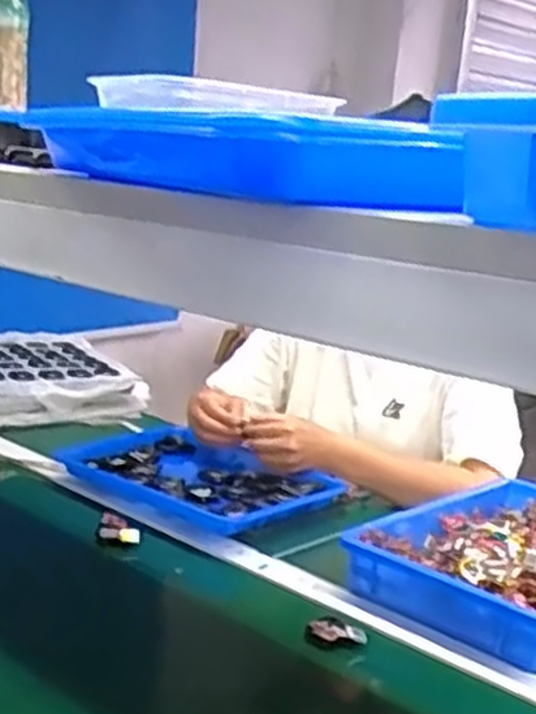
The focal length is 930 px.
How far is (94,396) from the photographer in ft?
4.64

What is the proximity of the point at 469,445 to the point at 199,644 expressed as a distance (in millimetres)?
1037

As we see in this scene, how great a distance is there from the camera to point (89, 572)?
1775 millimetres

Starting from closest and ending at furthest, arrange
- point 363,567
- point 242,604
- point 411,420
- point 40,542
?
point 363,567 < point 242,604 < point 411,420 < point 40,542

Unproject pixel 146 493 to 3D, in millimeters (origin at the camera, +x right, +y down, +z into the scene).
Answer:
(-147, 166, 1112)

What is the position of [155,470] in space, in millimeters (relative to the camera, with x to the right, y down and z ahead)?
(-144, 145, 1174)

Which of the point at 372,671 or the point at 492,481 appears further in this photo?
the point at 492,481

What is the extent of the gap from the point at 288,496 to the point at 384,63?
1.99 m

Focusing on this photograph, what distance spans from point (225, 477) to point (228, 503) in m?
0.09

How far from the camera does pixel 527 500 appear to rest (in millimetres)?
1133

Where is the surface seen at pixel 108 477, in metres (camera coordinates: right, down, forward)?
(-0.201, 0.153, 1.159)

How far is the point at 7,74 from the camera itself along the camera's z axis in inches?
40.26

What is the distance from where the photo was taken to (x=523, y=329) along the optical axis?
351 mm

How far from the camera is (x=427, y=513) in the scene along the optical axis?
1.07m

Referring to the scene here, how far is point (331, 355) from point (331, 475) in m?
0.25

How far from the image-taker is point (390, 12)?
2.79 meters

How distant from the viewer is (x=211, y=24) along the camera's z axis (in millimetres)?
2452

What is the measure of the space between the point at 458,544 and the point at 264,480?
0.881 ft

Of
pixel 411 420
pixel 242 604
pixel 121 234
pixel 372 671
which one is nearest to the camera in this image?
pixel 121 234

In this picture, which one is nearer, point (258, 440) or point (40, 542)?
point (258, 440)

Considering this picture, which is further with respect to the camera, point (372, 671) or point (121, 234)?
point (372, 671)

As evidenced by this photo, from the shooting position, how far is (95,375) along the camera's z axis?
1.41 metres

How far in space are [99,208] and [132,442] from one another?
31.97 inches
